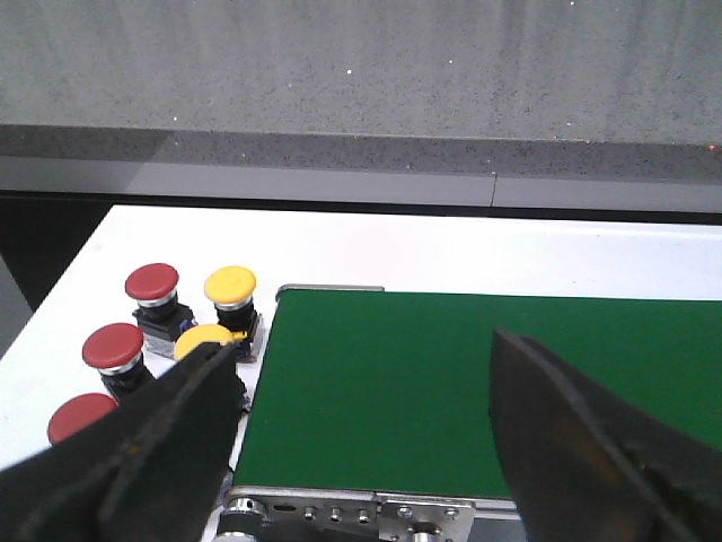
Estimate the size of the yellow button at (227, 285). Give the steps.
Real size ≈ 3.6 cm
Edge pixels: (205, 285), (255, 285)
Size in the image = 255 − 205 = 50 px
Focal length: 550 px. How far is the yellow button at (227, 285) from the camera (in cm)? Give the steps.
Distance from the camera = focal length × real size / size in the image = 550 × 3.6 / 50 = 39.6 cm
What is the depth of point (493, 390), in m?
0.12
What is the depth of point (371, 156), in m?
0.56
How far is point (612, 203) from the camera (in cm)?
57.6
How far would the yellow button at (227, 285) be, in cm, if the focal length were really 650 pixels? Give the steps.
Distance from the camera = focal length × real size / size in the image = 650 × 3.6 / 50 = 46.8 cm
